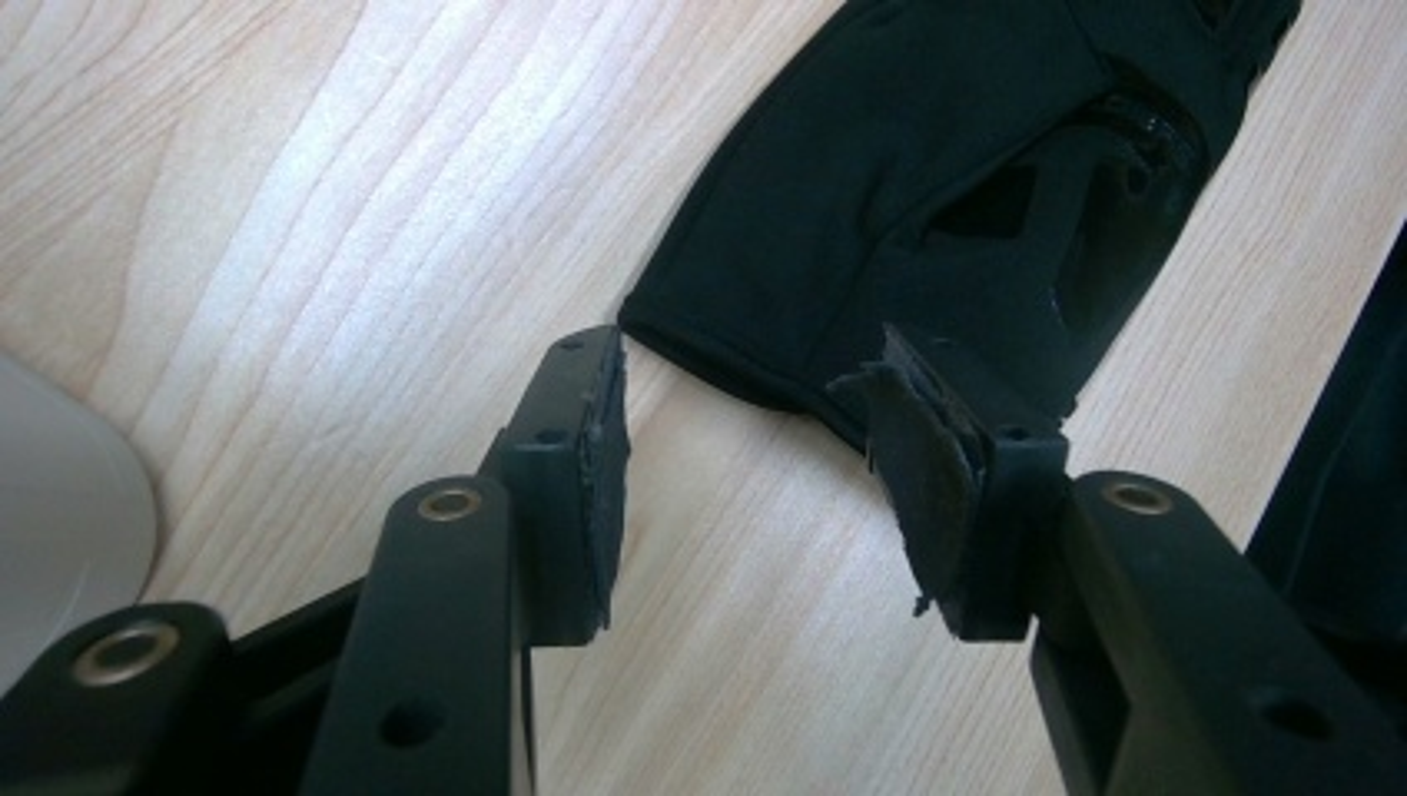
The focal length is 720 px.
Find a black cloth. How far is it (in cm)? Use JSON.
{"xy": [954, 174], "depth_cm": 16.3}
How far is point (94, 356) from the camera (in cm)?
14.9
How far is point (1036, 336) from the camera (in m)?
0.159
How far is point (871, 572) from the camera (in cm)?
16.2
